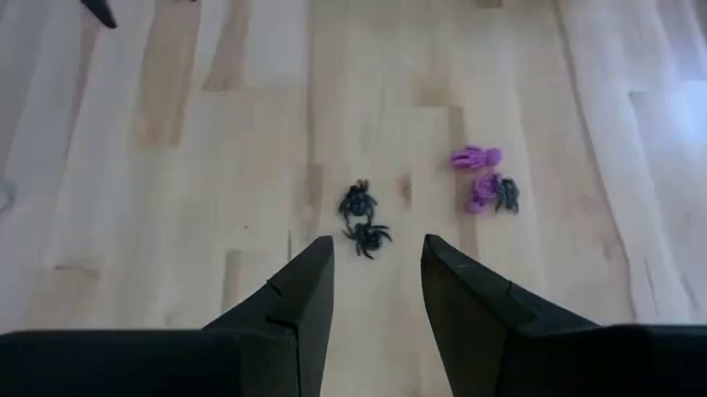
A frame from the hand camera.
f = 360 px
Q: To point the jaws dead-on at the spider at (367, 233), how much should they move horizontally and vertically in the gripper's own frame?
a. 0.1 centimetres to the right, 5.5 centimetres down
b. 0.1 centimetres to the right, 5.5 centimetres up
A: a.
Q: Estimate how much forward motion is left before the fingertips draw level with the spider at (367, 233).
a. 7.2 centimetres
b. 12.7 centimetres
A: b.
